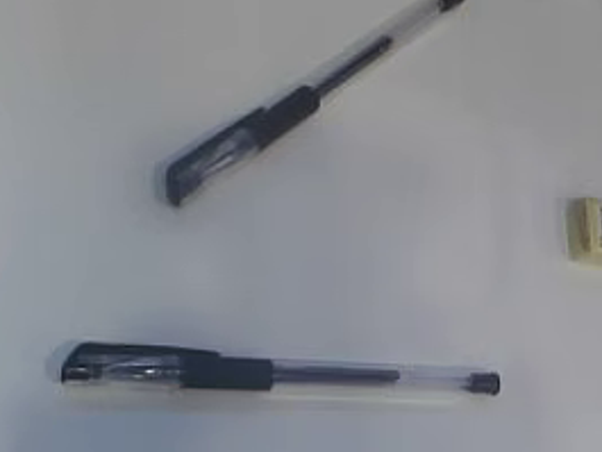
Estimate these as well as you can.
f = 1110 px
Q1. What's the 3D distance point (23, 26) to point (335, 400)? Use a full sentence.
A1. The estimated distance from point (335, 400) to point (23, 26) is 6.3 in.

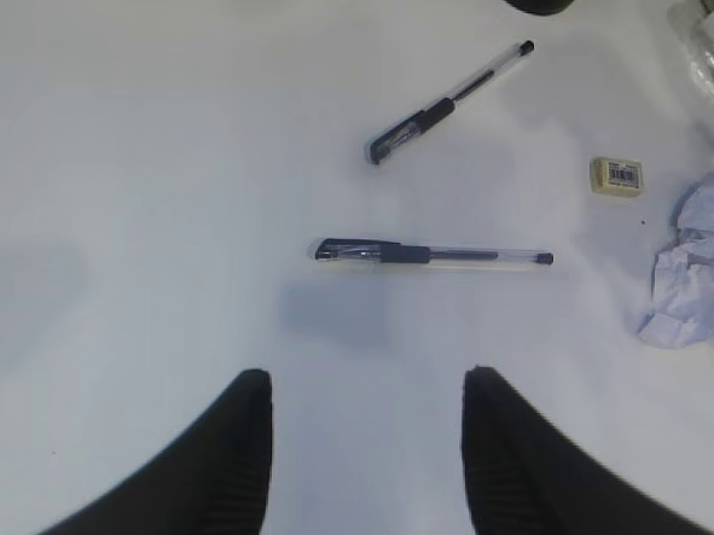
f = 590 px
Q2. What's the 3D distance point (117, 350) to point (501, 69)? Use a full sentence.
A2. The estimated distance from point (501, 69) to point (117, 350) is 11.7 in.

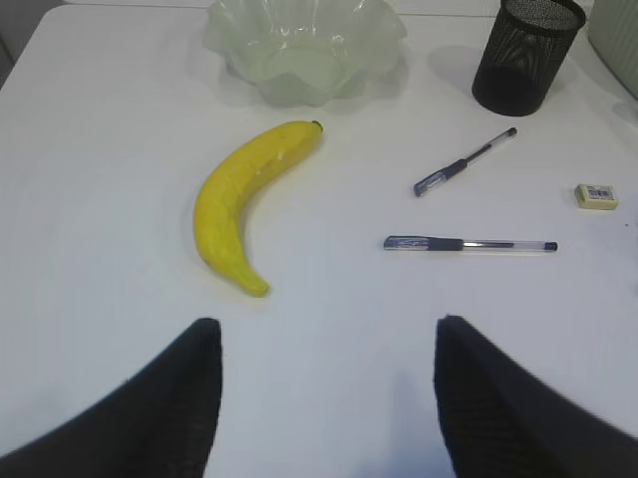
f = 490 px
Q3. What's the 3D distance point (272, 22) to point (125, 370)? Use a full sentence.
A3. The estimated distance from point (125, 370) to point (272, 22) is 16.8 in.

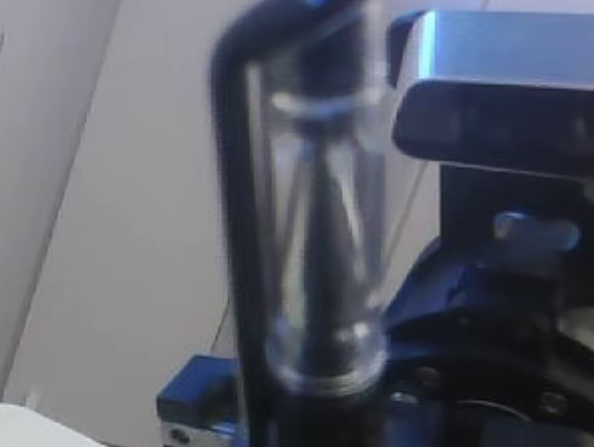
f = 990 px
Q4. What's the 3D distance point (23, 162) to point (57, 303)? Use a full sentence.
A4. The estimated distance from point (57, 303) to point (23, 162) is 14.5 in.

